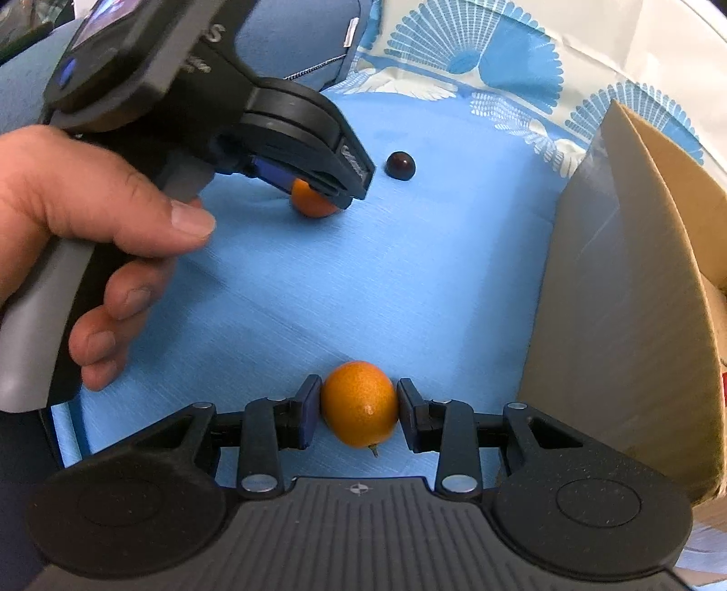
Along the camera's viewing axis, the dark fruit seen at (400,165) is 27.5 centimetres out.
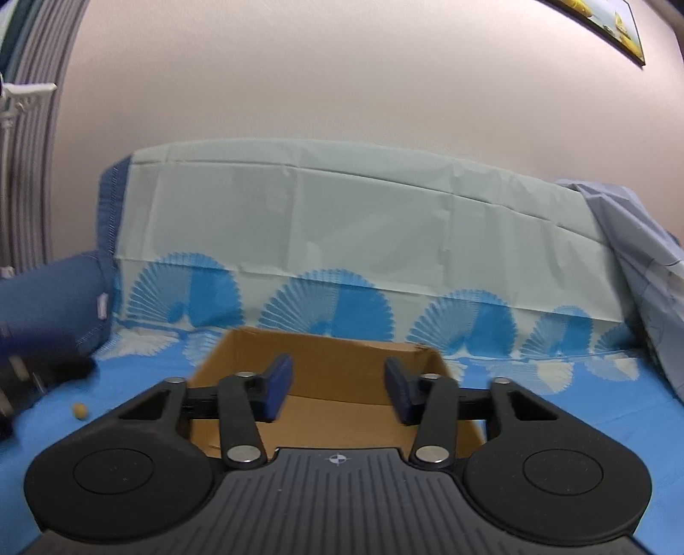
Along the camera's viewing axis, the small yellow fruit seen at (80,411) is 32.3 centimetres out.
